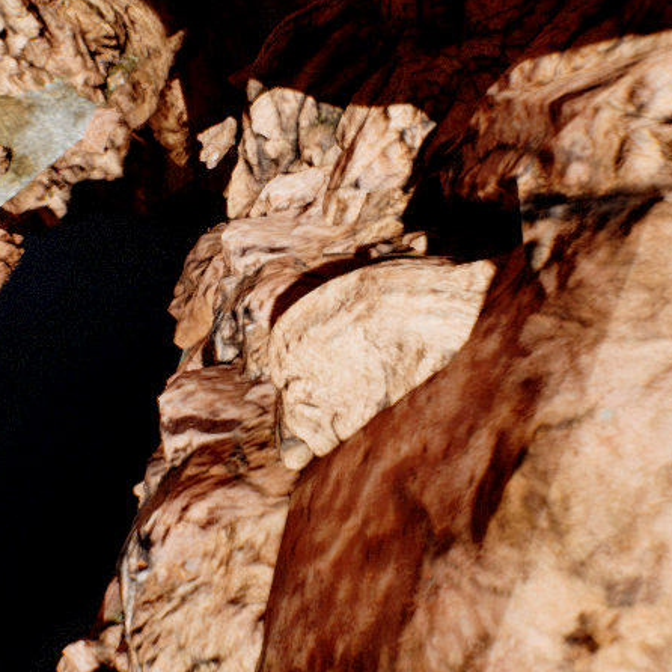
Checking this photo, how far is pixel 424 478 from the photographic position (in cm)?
424

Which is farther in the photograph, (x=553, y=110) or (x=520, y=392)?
(x=553, y=110)

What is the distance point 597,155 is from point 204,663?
243 inches

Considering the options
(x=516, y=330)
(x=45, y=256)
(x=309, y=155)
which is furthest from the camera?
(x=45, y=256)

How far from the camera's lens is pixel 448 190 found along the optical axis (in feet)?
27.3

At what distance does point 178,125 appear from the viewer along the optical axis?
22310mm

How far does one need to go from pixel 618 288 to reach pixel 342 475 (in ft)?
10.4

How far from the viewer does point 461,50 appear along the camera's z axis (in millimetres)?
9444

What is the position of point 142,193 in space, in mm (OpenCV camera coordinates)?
(-8468, -6234, 19889)

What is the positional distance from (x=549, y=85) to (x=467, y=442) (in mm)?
4646

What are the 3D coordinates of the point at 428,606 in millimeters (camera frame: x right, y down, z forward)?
(593, 1763, 3458)

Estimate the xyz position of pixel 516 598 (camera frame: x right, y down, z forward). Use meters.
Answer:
(1.04, 1.52, 3.11)

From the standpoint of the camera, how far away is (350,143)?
11.4 metres

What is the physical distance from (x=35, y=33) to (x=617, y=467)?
30.5 meters

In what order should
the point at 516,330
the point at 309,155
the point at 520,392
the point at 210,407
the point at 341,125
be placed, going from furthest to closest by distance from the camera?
the point at 309,155, the point at 341,125, the point at 210,407, the point at 516,330, the point at 520,392

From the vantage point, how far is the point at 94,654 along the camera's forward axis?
10598 mm

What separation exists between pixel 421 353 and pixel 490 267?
1.35 m

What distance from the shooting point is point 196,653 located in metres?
5.03

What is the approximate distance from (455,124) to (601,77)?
3.96 metres

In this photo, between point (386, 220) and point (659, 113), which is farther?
point (386, 220)

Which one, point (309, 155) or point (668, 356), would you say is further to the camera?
point (309, 155)

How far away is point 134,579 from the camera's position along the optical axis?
6.85 meters

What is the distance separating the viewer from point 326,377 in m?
5.49
